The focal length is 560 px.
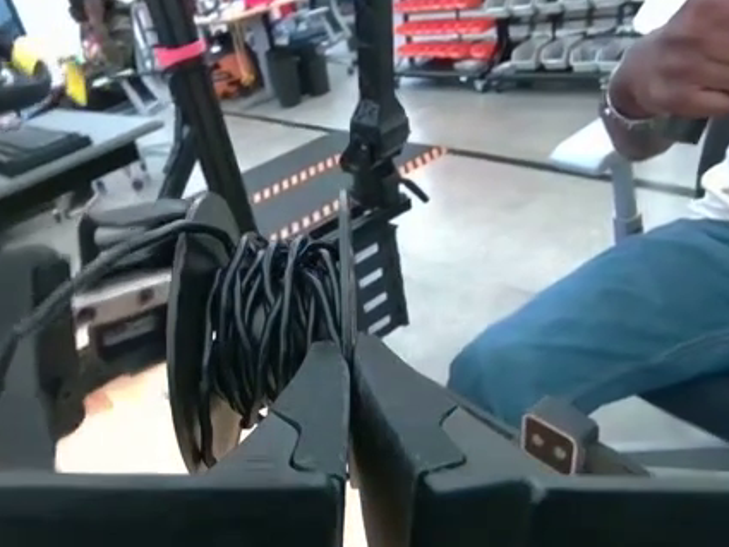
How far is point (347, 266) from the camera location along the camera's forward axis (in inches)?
4.86

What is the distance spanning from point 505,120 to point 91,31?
256.0 centimetres

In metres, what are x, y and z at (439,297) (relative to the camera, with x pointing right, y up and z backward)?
(0.258, -0.084, -2.006)

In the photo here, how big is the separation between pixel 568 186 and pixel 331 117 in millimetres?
2068

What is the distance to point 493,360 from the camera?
2.426 ft

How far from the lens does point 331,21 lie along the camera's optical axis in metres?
5.01

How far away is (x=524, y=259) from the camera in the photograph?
212.5 cm

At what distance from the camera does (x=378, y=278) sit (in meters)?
0.87

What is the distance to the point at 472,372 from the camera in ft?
2.44

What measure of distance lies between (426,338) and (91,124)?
46.12 inches

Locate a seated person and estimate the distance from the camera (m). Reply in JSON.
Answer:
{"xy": [707, 261], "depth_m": 0.803}

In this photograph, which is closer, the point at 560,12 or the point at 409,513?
the point at 409,513

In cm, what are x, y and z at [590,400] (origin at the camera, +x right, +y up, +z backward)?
(28.7, -16.3, -75.1)

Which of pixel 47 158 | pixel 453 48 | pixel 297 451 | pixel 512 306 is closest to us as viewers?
pixel 297 451

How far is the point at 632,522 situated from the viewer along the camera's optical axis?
38 mm

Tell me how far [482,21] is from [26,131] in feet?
10.85

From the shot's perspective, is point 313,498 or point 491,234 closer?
point 313,498

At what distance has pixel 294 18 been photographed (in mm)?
4869
